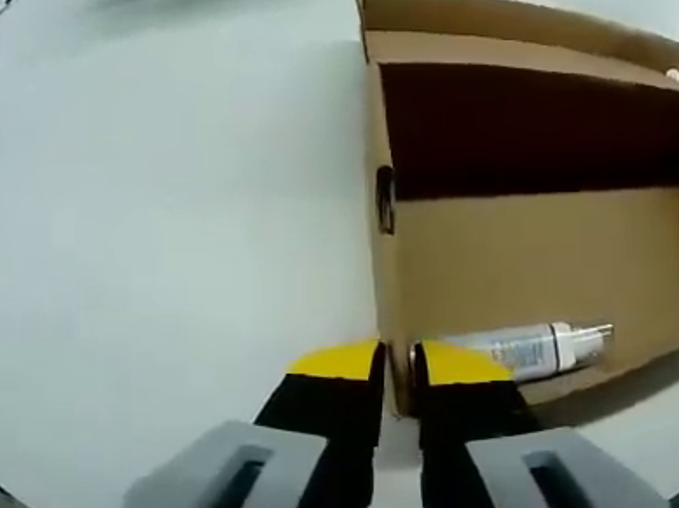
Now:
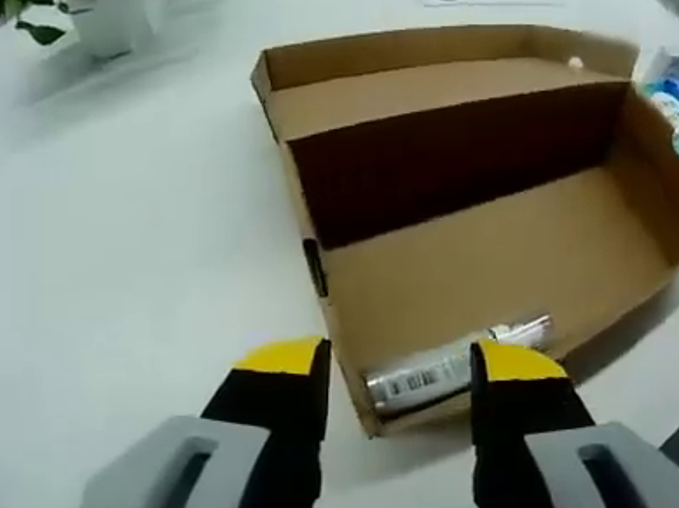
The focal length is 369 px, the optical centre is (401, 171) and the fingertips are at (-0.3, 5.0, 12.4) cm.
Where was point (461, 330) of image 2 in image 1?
[520, 318]
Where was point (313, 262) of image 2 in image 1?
[383, 195]
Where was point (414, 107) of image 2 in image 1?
[513, 64]
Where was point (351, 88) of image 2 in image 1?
[447, 40]
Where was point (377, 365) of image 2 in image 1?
[429, 332]
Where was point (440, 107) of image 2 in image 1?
[540, 70]
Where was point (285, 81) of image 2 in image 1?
[378, 23]
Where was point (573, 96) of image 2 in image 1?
[669, 103]
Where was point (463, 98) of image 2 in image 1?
[563, 70]
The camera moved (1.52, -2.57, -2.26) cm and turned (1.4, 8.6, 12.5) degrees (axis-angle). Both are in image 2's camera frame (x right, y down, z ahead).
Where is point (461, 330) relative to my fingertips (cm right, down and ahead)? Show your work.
Same point in image 1: (520, 318)
Lens distortion: too large to triangulate
Depth by eye ≈ 22.2 cm
Right of the camera ≈ 3.9 cm
Down from the camera ≈ 10.3 cm
Offset = (right, down, depth) − fingertips = (3.9, 10.3, 22.2) − (-0.3, 5.0, 12.4) = (4.2, 5.3, 9.8) cm
Between the fingers? no
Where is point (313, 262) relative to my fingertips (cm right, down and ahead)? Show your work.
Same point in image 1: (383, 195)
Lens distortion: too large to triangulate
Depth by eye ≈ 16.4 cm
Right of the camera ≈ -4.1 cm
Down from the camera ≈ 4.2 cm
Offset = (right, down, depth) − fingertips = (-4.1, 4.2, 16.4) − (-0.3, 5.0, 12.4) = (-3.8, -0.8, 4.0) cm
Between the fingers? no
